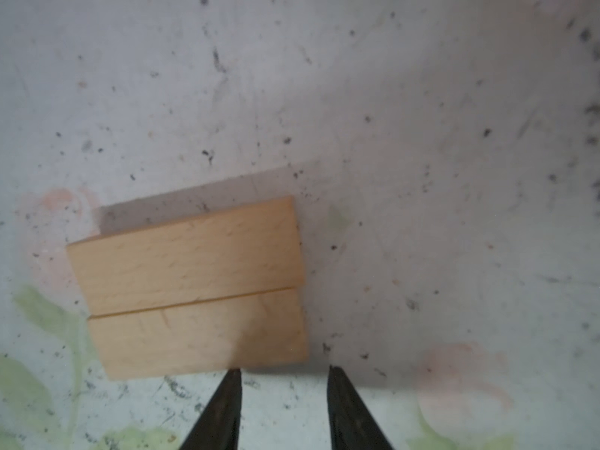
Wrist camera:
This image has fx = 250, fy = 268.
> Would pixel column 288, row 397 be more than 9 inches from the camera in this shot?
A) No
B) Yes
A
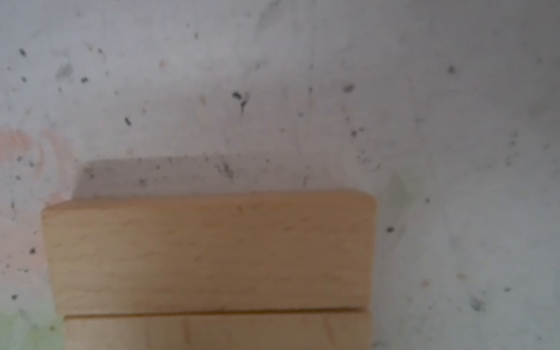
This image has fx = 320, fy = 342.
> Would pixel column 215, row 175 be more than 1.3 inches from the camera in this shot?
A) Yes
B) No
A
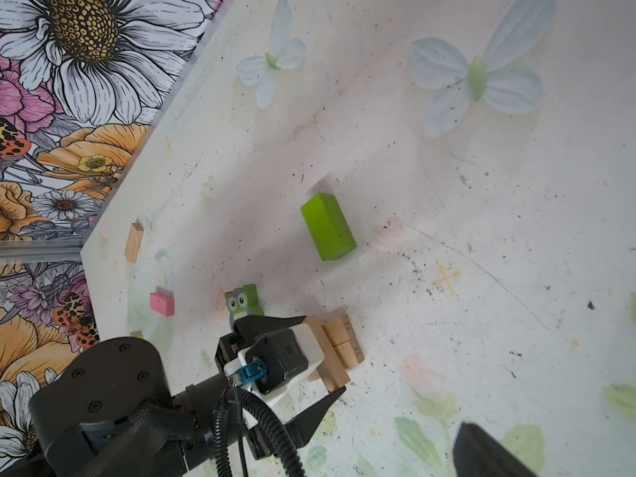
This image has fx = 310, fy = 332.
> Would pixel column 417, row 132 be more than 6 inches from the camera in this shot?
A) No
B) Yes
B
